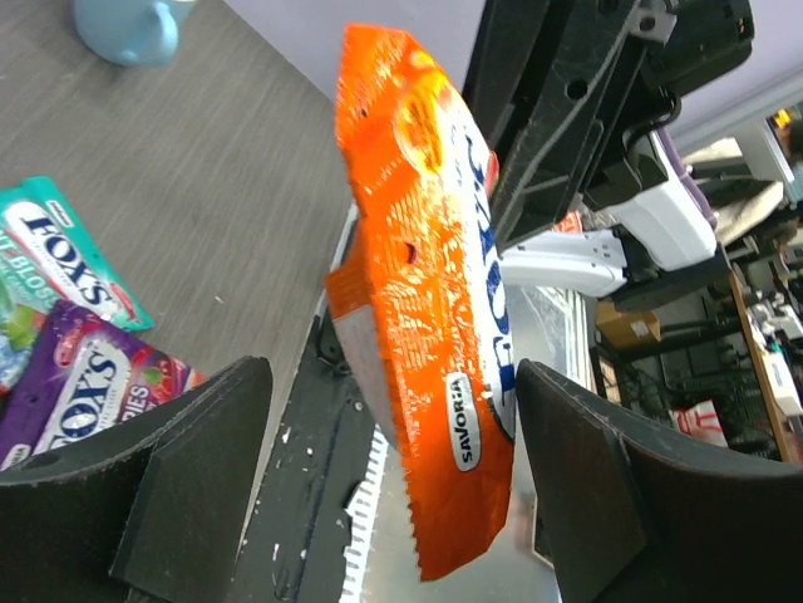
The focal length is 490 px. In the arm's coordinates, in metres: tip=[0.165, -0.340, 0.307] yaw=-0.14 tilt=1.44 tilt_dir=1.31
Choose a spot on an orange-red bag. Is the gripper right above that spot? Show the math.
Orange-red bag: pixel (417, 294)
Going straight down, the gripper lands at: (391, 364)
Gap right in the picture ≈ -0.021 m, ignoring height (the point only appears right of the landing spot because of the viewpoint)
Gap up in the picture ≈ 0.002 m
Picture right, in the arm's axes = (cos(yaw), sin(yaw)) = (cos(-0.14), sin(-0.14)) = (0.990, -0.140)
Picture up, in the arm's axes = (-sin(yaw), cos(yaw)) = (0.140, 0.990)
Move = gap right · picture right + gap up · picture up = -0.021 · (0.990, -0.140) + 0.002 · (0.140, 0.990) = (-0.021, 0.005) m
Goal = tip + move = (0.165, -0.340) + (-0.021, 0.005) = (0.144, -0.335) m
Length of the move = √((-0.021)² + 0.005²) = 0.022 m
Lined up (within 0.02 m)? 0.022 ≥ 0.02, so no
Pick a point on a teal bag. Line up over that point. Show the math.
Teal bag: pixel (52, 260)
Going straight down, the gripper lands at: (391, 364)
Gap right in the picture ≈ -0.078 m
Gap up in the picture ≈ 0.131 m
Picture right, in the arm's axes = (cos(yaw), sin(yaw)) = (cos(-0.14), sin(-0.14)) = (0.990, -0.140)
Picture up, in the arm's axes = (-sin(yaw), cos(yaw)) = (0.140, 0.990)
Move = gap right · picture right + gap up · picture up = -0.078 · (0.990, -0.140) + 0.131 · (0.140, 0.990) = (-0.059, 0.141) m
Goal = tip + move = (0.165, -0.340) + (-0.059, 0.141) = (0.106, -0.199) m
Length of the move = √((-0.059)² + 0.141²) = 0.153 m
Lined up already (within 0.02 m)? 0.153 ≥ 0.02, so no
